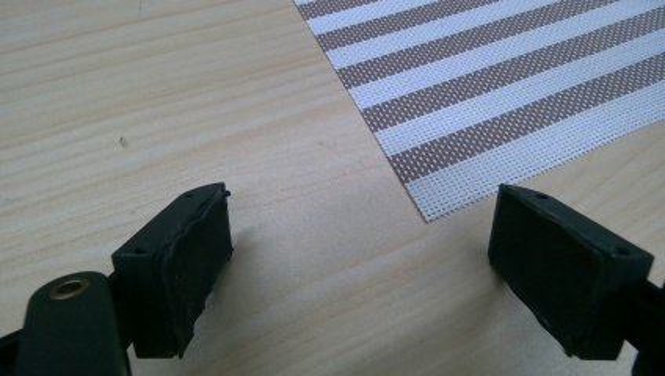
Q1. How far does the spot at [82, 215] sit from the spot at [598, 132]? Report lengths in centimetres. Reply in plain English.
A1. distance from the spot at [598, 132] to the spot at [82, 215] is roughly 17.9 cm

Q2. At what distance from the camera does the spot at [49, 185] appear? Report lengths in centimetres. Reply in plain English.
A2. Seen from the camera, the spot at [49, 185] lies at a depth of 11.1 cm.

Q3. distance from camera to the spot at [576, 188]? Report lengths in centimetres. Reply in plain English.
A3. The depth at the spot at [576, 188] is 11.1 cm.

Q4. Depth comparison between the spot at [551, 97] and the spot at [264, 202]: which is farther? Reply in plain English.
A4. Ranking the spot at [551, 97] and the spot at [264, 202] by depth, the farther comes out as the spot at [551, 97].

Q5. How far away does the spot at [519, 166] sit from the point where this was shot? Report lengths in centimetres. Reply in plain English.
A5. Relative to the camera, the spot at [519, 166] sits at a depth of 11.5 cm.

